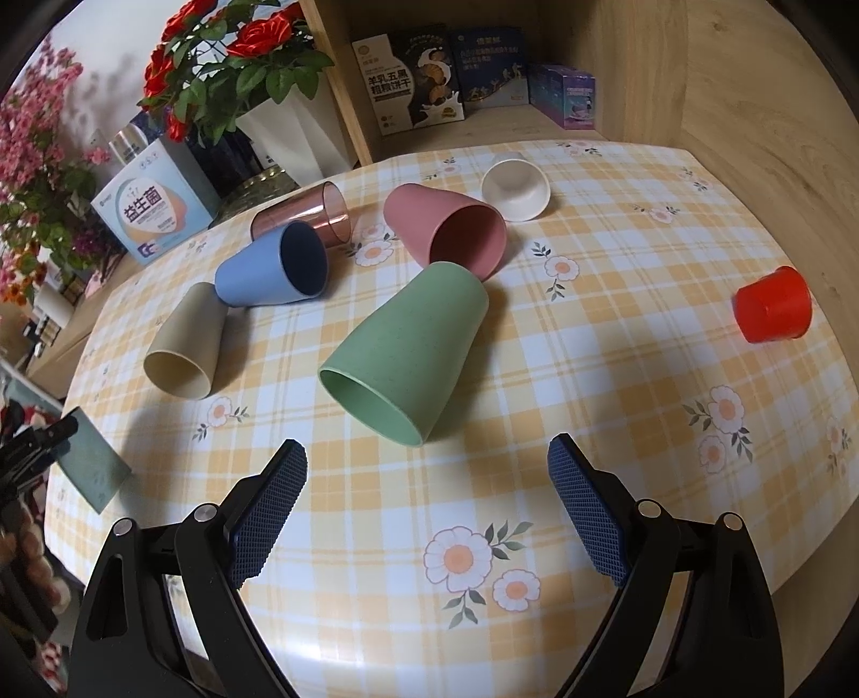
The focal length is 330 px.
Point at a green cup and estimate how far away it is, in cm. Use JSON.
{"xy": [392, 374], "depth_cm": 16.0}
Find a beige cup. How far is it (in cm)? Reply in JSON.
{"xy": [180, 369], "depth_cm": 26.6}
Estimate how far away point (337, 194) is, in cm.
31.9
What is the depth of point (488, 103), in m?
0.569
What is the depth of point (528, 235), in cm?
29.0
